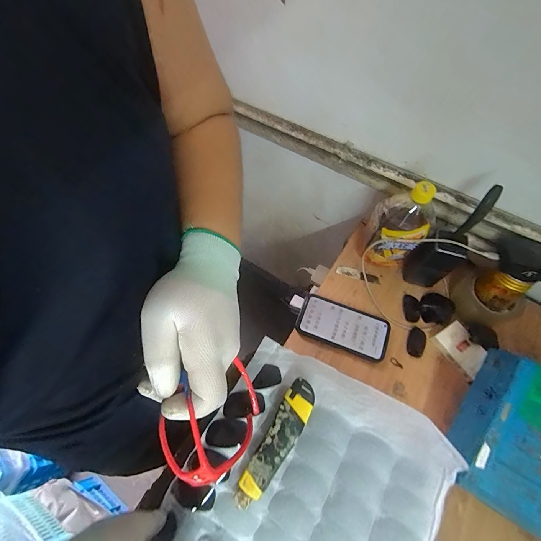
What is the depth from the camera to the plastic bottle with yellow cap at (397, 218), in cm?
51.7
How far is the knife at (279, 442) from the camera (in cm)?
35.9
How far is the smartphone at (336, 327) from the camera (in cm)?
53.4
